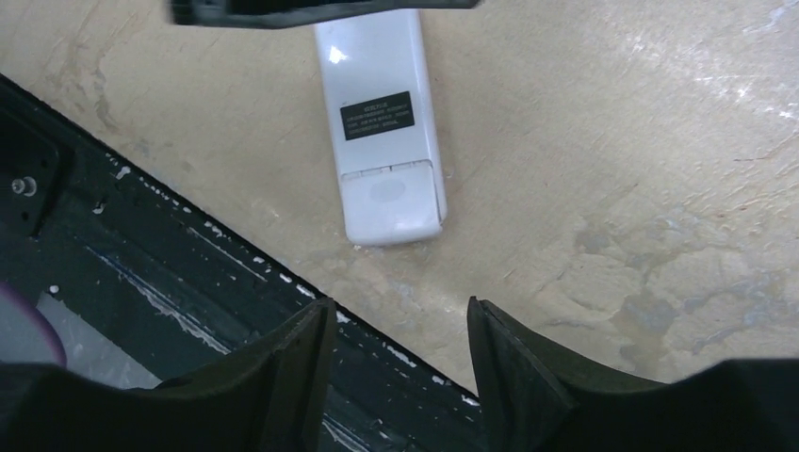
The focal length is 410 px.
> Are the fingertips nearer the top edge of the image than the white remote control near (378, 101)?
no
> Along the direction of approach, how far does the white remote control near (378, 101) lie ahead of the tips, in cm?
10.3
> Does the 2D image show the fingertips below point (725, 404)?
no
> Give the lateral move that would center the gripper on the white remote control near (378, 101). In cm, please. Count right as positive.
-1.2
